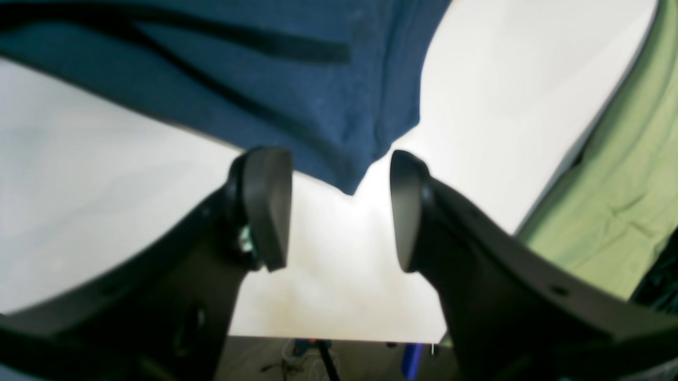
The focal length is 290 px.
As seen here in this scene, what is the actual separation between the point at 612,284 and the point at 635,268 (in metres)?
0.04

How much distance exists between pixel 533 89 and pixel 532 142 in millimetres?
46

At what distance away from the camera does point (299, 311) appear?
0.22 metres

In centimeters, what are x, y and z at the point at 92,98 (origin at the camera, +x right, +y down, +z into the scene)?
(-10.7, -4.0, 12.4)

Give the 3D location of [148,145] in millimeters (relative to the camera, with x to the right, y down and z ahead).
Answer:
(-91, -22, 138)

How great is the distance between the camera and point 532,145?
24.3cm

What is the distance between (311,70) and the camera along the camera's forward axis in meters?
0.15

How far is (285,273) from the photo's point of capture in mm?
199

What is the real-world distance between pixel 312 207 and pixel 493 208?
171 millimetres

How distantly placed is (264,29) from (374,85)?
0.215 ft

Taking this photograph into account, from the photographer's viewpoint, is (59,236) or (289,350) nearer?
(59,236)

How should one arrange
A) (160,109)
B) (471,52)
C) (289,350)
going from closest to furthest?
(160,109)
(471,52)
(289,350)

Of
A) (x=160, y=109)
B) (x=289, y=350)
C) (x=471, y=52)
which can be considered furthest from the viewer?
(x=289, y=350)

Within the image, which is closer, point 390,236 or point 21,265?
point 21,265

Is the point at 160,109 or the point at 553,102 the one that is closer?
the point at 160,109

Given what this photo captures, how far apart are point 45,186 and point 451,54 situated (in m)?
0.22

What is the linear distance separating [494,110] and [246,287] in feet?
0.70

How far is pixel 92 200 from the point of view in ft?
0.45

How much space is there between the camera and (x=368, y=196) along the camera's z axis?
19.9cm

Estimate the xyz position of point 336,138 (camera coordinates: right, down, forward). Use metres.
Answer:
(-0.002, -0.030, 0.167)

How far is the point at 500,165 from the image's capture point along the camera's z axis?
239mm

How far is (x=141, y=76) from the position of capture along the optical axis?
0.13 m

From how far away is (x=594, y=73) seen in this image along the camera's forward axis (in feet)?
0.78
